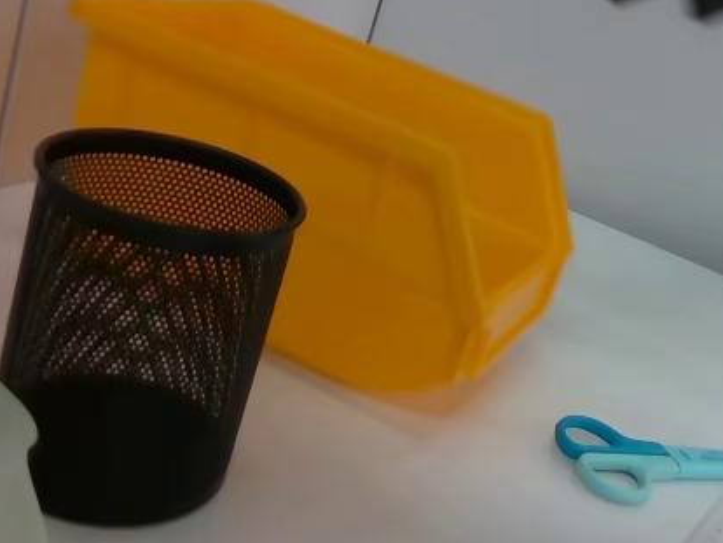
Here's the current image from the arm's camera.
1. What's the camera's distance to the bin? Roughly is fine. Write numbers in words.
Forty-three centimetres
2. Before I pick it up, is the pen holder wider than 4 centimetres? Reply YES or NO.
YES
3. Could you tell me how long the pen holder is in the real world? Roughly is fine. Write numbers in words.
Thirteen centimetres
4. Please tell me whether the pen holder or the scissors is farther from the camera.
The scissors
